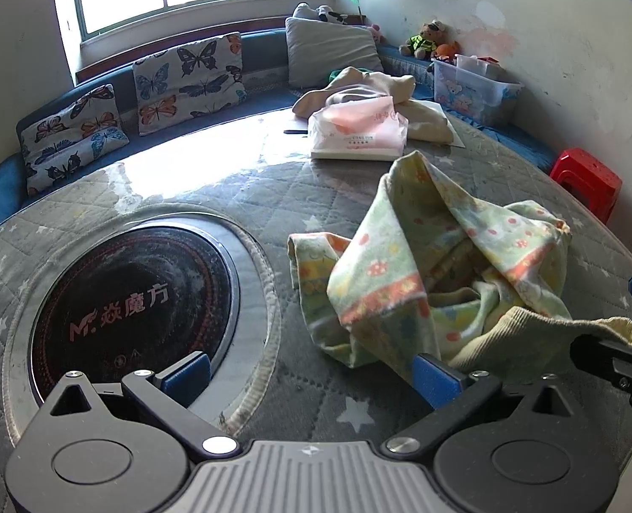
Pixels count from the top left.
point (163,490) observed depth (centimetres): 4.0
true distance point (571,178) to point (351,279) (centimetres): 125.7
distance camera to point (246,507) (centimetres): 3.9
